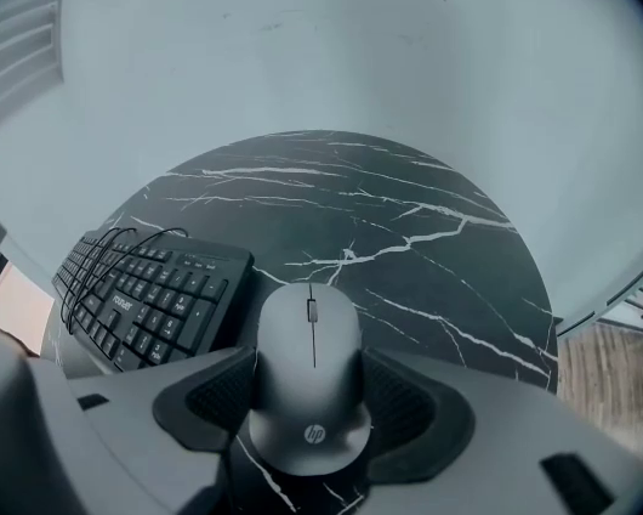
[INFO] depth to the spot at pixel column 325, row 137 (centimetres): 38.5
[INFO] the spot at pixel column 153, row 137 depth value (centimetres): 53.7
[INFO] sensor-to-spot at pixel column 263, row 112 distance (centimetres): 42.1
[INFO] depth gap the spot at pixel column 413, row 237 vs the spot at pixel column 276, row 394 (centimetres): 10.4
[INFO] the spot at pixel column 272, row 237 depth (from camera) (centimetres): 18.9
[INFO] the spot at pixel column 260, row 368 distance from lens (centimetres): 8.2
